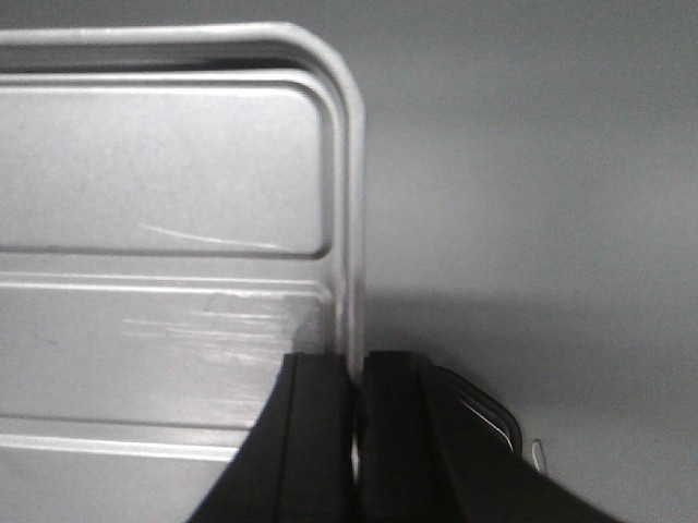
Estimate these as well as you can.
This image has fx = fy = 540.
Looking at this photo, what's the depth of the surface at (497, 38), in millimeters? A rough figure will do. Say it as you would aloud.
one thousand twenty-seven millimetres
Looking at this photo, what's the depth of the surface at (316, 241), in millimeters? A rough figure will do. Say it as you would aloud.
one hundred eleven millimetres
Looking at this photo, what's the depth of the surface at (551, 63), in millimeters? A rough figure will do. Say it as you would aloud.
one thousand eight millimetres
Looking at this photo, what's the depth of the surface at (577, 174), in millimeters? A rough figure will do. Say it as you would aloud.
one thousand seven millimetres
